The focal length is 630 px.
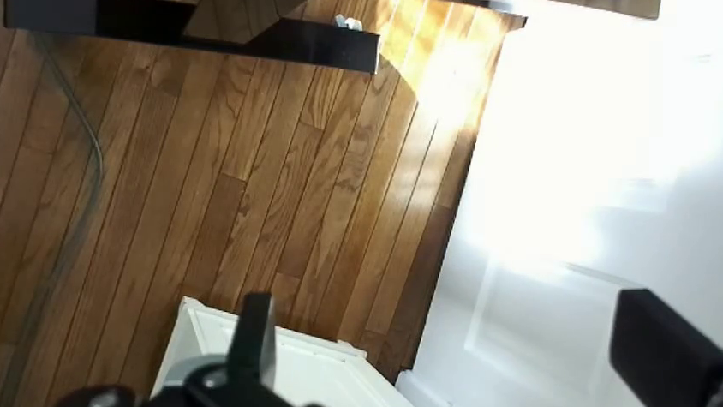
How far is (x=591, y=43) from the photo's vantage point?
120.9 cm

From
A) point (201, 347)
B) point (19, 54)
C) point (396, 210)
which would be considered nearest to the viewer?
point (201, 347)

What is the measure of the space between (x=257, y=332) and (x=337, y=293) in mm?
1280

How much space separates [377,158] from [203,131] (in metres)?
0.38

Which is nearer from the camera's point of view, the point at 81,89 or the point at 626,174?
the point at 626,174

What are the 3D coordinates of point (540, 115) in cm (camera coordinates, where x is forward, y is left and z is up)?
(129.7, -35.6, 17.5)

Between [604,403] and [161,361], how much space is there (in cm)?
84.4

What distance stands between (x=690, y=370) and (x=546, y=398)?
3.332 ft

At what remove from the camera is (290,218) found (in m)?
1.33

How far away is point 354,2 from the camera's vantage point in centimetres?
132.8

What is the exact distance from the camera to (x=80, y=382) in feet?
3.99

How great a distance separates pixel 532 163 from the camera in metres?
1.28

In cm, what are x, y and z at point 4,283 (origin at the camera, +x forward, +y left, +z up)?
(114.3, 67.3, -15.0)

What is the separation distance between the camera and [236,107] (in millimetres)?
1259

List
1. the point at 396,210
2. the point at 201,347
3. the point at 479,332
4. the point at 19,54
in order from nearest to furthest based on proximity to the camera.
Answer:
the point at 201,347 < the point at 19,54 < the point at 479,332 < the point at 396,210

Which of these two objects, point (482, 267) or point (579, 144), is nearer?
point (579, 144)

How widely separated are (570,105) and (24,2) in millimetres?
944

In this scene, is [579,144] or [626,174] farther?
[579,144]

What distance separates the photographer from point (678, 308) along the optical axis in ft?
2.90

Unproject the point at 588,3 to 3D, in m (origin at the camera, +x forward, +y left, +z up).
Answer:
(0.565, -0.193, 0.171)

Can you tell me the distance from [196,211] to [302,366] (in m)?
0.39

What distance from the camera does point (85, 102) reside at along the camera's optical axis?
1.15 m

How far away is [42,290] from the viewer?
1168mm
